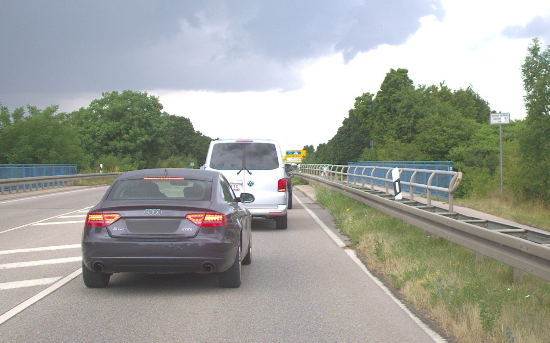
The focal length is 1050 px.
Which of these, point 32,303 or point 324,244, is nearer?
point 32,303

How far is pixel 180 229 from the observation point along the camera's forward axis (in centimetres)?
1136

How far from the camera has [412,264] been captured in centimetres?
1312

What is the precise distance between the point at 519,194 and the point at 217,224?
20488 millimetres

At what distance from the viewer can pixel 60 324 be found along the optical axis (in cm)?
954

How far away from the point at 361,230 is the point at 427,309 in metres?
8.61

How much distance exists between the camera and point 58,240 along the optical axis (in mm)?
19241

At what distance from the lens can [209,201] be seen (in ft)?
37.7

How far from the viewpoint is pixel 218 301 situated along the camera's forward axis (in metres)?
11.0

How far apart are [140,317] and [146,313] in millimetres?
321

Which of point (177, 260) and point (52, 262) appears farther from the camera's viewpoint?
point (52, 262)

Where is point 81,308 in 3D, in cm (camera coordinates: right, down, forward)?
(-196, 138, 1058)

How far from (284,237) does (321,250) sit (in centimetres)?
304

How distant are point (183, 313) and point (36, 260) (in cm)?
578

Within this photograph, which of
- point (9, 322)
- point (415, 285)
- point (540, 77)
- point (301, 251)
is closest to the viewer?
point (9, 322)

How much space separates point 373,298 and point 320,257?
16.2 ft

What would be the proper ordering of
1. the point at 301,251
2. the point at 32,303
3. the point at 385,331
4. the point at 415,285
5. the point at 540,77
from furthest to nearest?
the point at 540,77 > the point at 301,251 > the point at 415,285 > the point at 32,303 > the point at 385,331

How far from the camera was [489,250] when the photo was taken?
11.1 m

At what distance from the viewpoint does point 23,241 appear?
62.6 feet

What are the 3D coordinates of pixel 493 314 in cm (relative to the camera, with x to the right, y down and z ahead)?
(181, 118, 867)

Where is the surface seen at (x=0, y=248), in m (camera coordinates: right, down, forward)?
(-4.62, 1.28, 17.58)

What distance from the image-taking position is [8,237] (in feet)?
64.9

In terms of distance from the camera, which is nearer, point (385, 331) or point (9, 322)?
point (385, 331)
